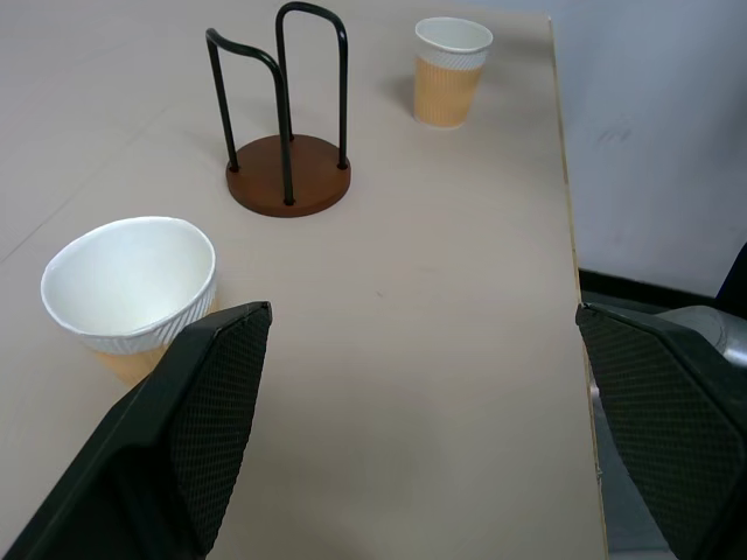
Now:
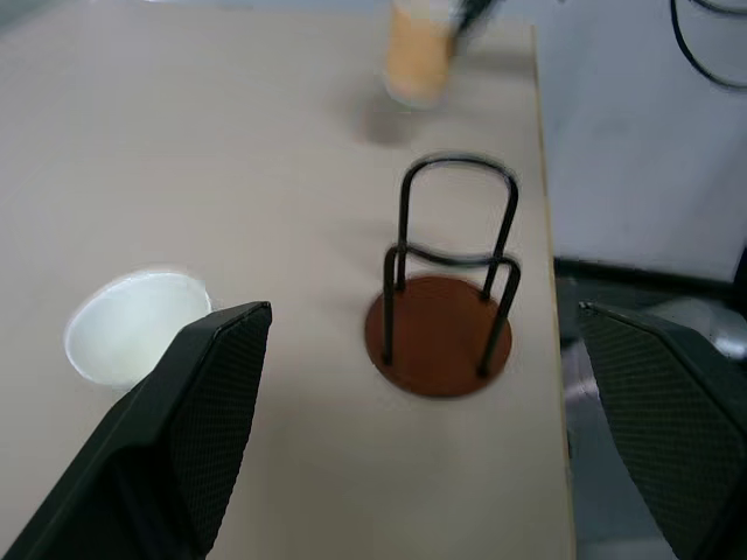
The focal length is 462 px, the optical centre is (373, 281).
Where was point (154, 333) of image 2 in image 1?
[143, 286]
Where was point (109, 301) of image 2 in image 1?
[94, 245]
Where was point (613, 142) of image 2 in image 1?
[621, 147]
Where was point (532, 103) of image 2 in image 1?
[554, 90]
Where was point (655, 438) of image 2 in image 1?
on the gripper
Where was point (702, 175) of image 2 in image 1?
[706, 187]
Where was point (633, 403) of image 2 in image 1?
on the gripper
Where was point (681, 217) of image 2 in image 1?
[682, 229]
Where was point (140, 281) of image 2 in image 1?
[132, 226]
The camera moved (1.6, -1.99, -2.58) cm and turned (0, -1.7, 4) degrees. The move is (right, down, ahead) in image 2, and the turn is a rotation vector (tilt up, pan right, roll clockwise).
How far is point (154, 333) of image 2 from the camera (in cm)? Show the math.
Match in image 1: (143, 286)
Lens distortion: small
With the camera's turn undone = (143, 286) rotated by (0, 1.7, -4) degrees = (161, 301)
Parallax in y = 301 - 333 = -32 px
Pixels from centre = 301 - 281 = 20 px
Depth = (focal length * move down - pixels from centre * move ahead) / parallax = (462 * (-1.99) - 20 * (-2.58)) / (-32) = (-919.38 - (-51.6)) / (-32) = -867.78 / (-32) = 27.1 cm
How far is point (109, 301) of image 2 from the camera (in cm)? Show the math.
Match in image 1: (94, 245)
Lens distortion: small
With the camera's turn undone = (94, 245) rotated by (0, 1.7, -4) degrees = (111, 264)
Parallax in y = 264 - 301 = -37 px
Pixels from centre = 264 - 281 = -17 px
Depth = (focal length * move down - pixels from centre * move ahead) / parallax = (462 * (-1.99) - (-17) * (-2.58)) / (-37) = (-919.38 - 43.86) / (-37) = -963.24 / (-37) = 26.0 cm
